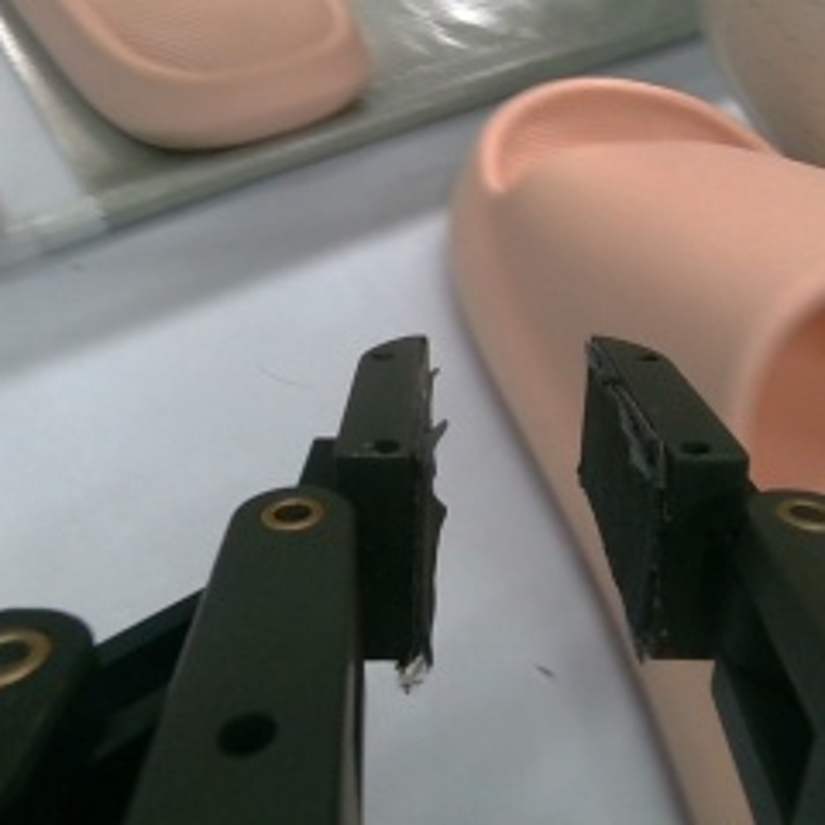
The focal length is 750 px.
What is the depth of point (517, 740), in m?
0.15
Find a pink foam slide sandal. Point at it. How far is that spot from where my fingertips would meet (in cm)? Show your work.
Where the fingertips would meet: at (528, 455), depth ≈ 11.2 cm
Pink foam slide sandal: at (211, 73), depth ≈ 20.7 cm
Ahead = object depth - fingertip depth = 20.7 - 11.2 = 9.5 cm
Right of the fingertips ≈ -7.9 cm
Down from the fingertips ≈ -10.1 cm
Distance = √(ahead² + right² + down²) = √(9.5² + (-7.9)² + (-10.1)²) = 16.0 cm
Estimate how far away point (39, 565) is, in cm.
15.8
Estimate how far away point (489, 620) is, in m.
0.16
